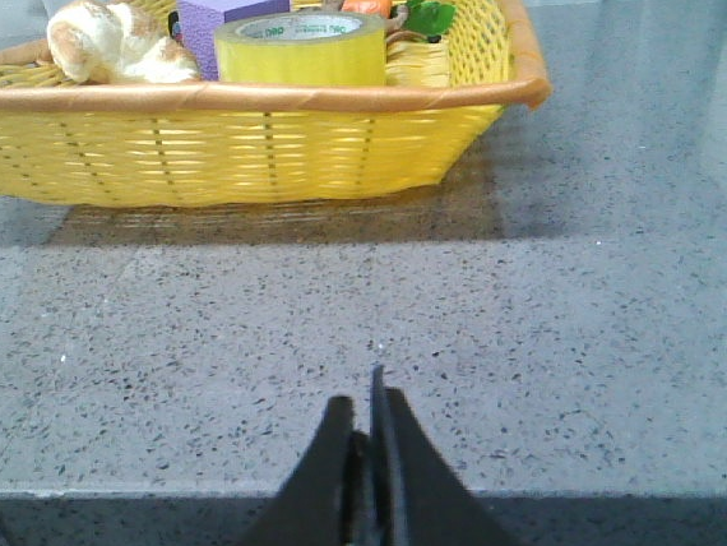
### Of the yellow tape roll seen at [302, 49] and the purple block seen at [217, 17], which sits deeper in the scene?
The purple block is the farther one.

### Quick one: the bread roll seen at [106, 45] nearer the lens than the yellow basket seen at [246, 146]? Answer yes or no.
no

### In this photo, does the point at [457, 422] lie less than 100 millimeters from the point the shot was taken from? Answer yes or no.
no

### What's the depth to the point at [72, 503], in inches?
The point at [72, 503] sits about 7.1 inches away.

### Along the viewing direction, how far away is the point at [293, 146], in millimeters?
That's 260 millimeters.

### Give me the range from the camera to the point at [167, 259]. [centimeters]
Its depth is about 28.4 centimeters.

